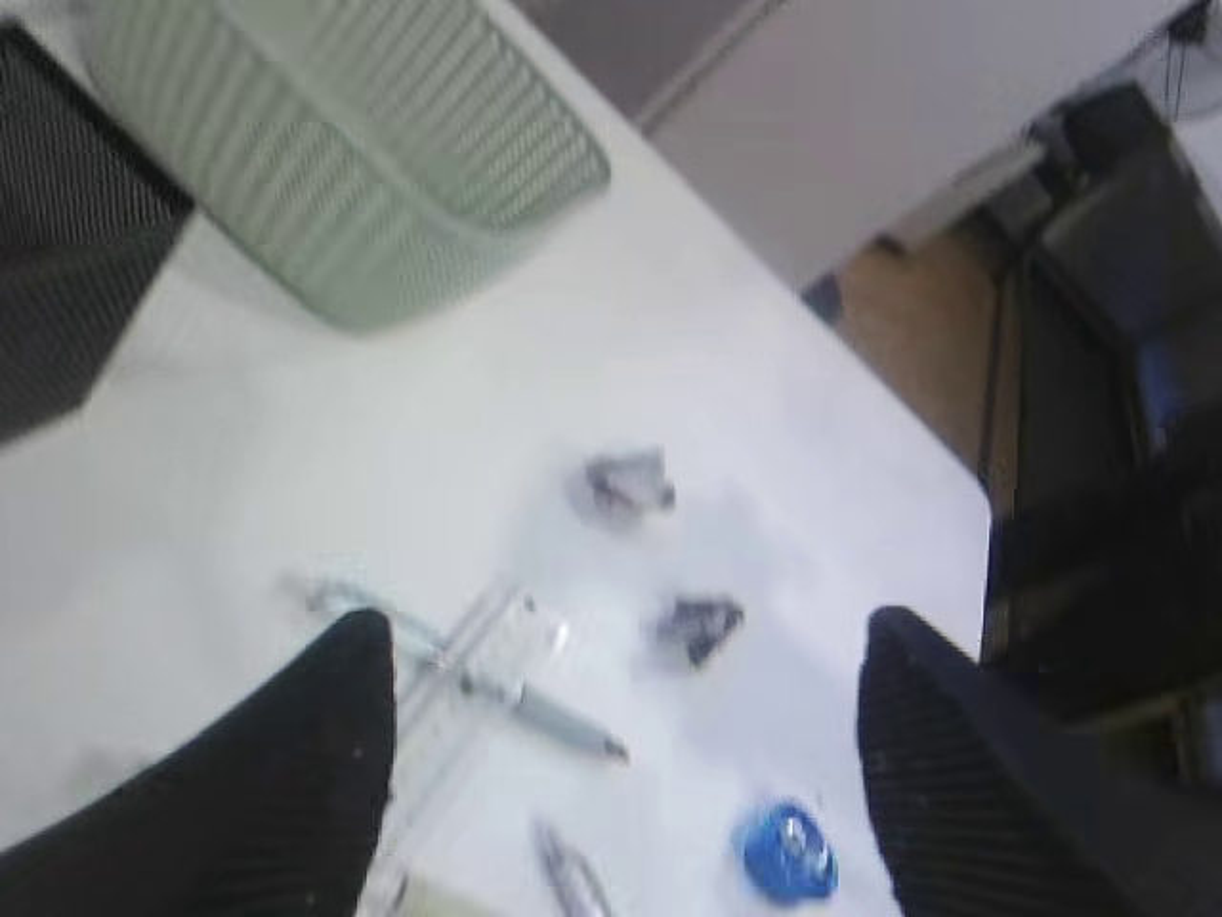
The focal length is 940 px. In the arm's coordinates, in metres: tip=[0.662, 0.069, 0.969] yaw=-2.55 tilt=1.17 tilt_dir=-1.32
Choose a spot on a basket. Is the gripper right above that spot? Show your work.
Basket: pixel (325, 176)
Going straight down, the gripper lands: below the image
Offset right in the image ≈ -0.023 m
Offset up in the image ≈ 0.238 m
Image right, in the arm's axes = (cos(yaw), sin(yaw)) = (cos(-2.55), sin(-2.55)) = (-0.830, -0.558)
Image up, in the arm's axes = (-sin(yaw), cos(yaw)) = (0.558, -0.830)
Move = offset right * image right + offset up * image up = -0.023 * (-0.830, -0.558) + 0.238 * (0.558, -0.830) = (0.152, -0.185) m
New position = tip + move = (0.662, 0.069) + (0.152, -0.185) = (0.814, -0.116) m
Length of the move = sqrt(0.152^2 + (-0.185)^2) = 0.239 m
Lined up (within 0.02 m)? 0.239 >= 0.02, so no
